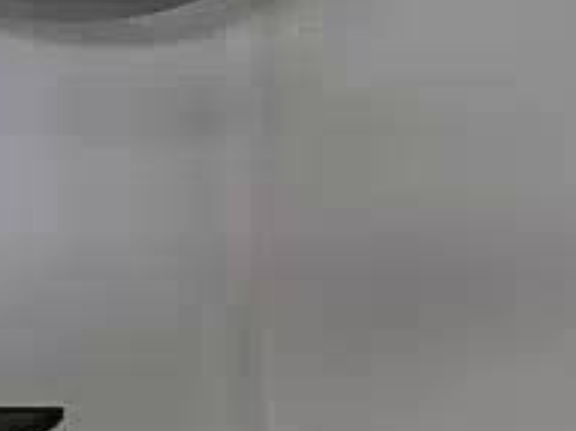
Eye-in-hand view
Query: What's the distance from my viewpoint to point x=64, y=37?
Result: 295 mm.
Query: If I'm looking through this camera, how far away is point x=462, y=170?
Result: 344 mm.
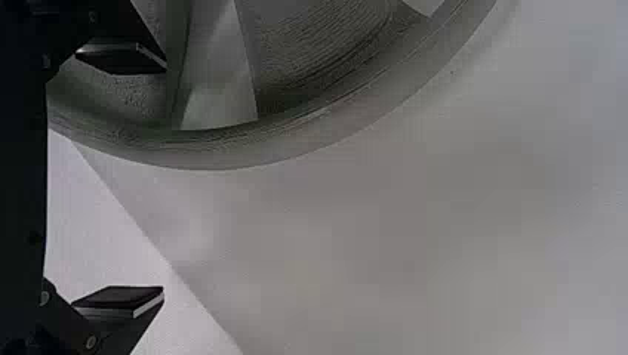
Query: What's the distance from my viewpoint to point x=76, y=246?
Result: 178 mm.
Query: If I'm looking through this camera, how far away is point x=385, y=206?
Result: 155 mm.
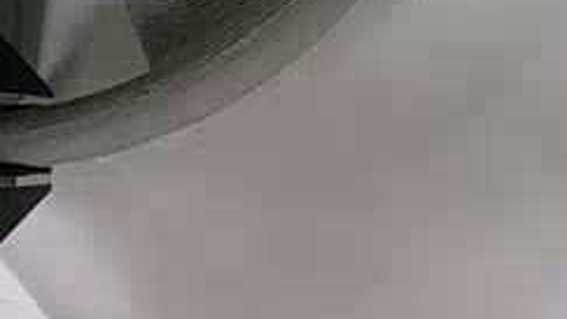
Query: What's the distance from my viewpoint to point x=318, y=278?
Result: 173 mm.
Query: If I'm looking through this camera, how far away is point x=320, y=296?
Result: 173 mm.
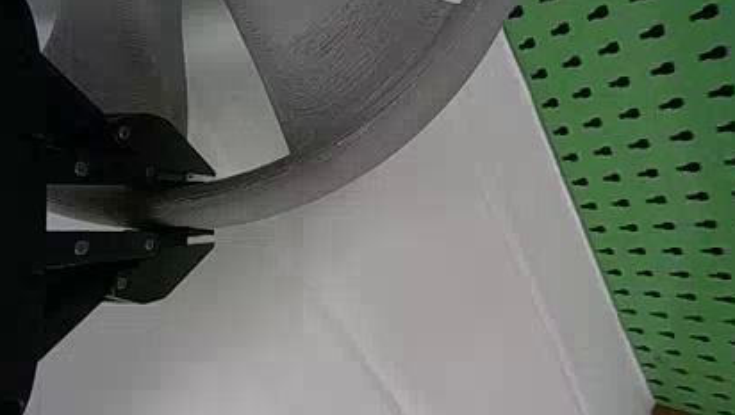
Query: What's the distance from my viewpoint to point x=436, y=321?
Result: 445 mm.
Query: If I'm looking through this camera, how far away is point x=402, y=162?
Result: 435 mm.
